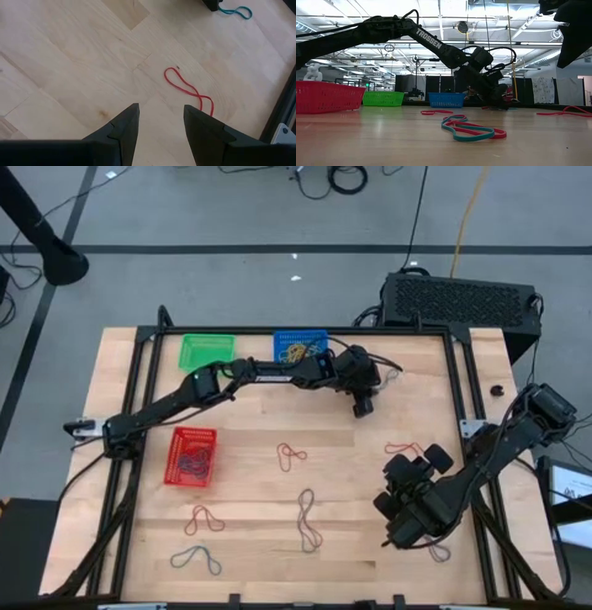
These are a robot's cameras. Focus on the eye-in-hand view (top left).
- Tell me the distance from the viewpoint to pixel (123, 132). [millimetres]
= 64
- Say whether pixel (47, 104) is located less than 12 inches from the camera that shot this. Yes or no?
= Yes.
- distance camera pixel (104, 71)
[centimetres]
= 20.3
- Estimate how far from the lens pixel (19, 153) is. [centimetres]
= 3.5
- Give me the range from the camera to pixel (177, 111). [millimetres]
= 223
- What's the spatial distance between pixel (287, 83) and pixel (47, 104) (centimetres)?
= 42.0
